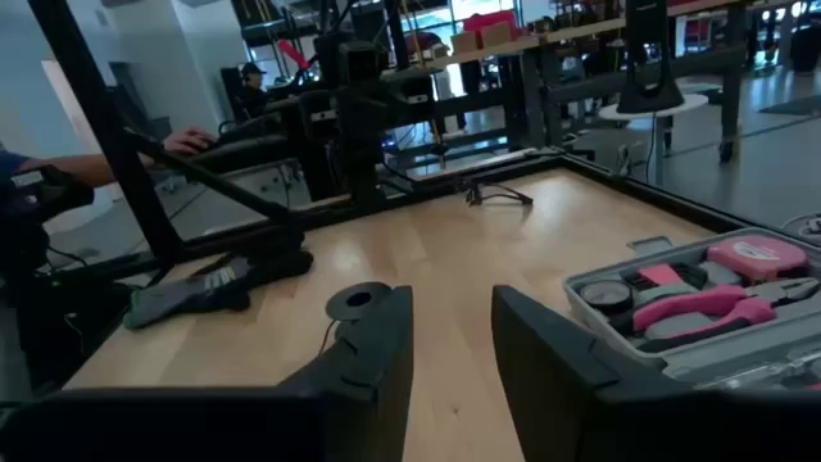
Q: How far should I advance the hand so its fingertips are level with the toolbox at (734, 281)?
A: 8.3 inches
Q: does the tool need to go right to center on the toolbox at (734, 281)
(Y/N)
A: Y
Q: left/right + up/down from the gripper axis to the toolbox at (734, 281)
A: right by 9.8 inches / down by 4.0 inches
